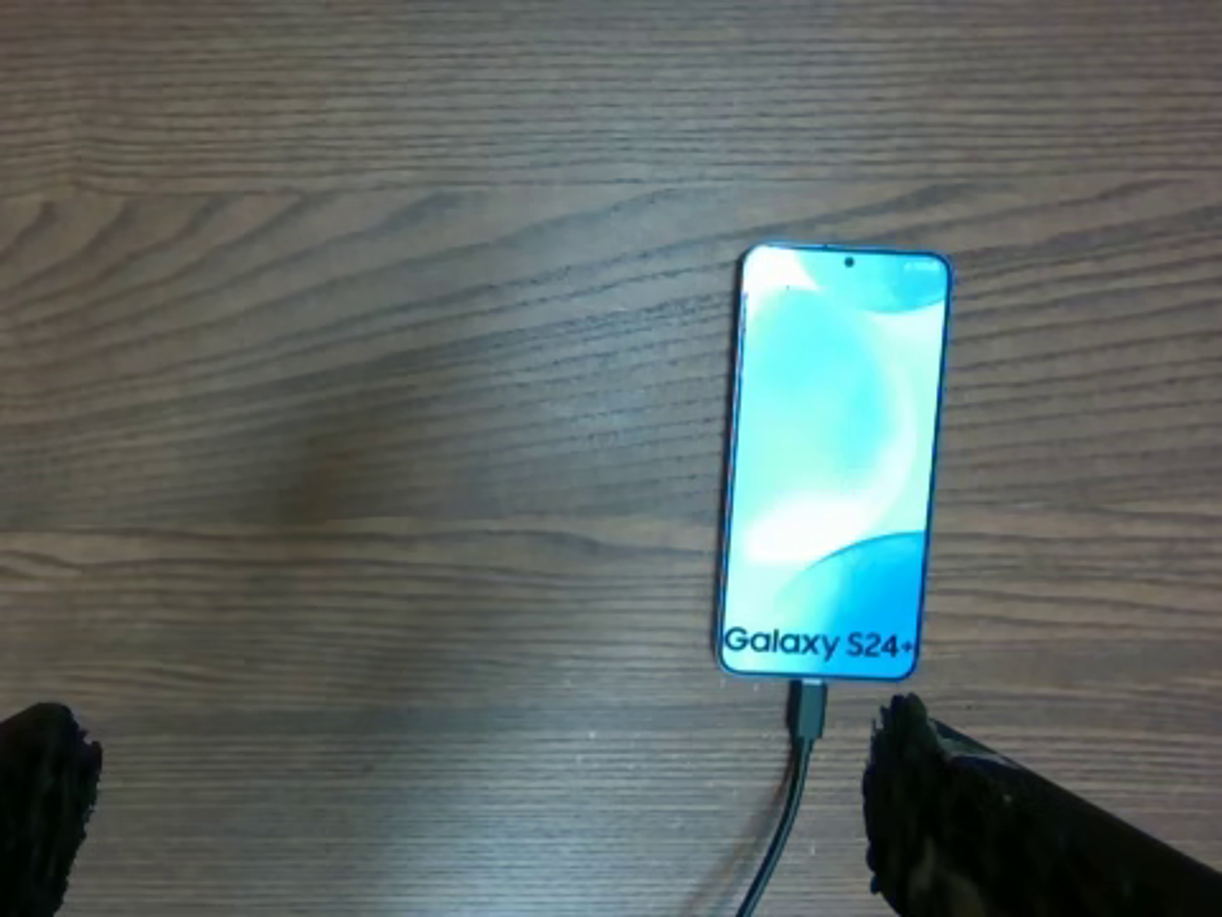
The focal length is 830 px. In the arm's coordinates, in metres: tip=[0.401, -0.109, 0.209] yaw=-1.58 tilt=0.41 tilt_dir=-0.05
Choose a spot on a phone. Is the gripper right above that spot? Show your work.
Phone: at (841, 306)
Going straight down, the gripper lands at: (477, 522)
Error right in the image: about 0.129 m
Error up in the image: about 0.079 m
Image right, in the arm's axes = (cos(yaw), sin(yaw)) = (cos(-1.58), sin(-1.58)) = (-0.009, -1.000)
Image up, in the arm's axes = (-sin(yaw), cos(yaw)) = (1.000, -0.009)
Move = error right * image right + error up * image up = 0.129 * (-0.009, -1.000) + 0.079 * (1.000, -0.009) = (0.078, -0.130) m
New position = tip + move = (0.401, -0.109) + (0.078, -0.130) = (0.479, -0.239) m
Distance to move = sqrt(0.078^2 + (-0.130)^2) = 0.152 m
Lined up (within 0.02 m)? 0.152 >= 0.02, so no
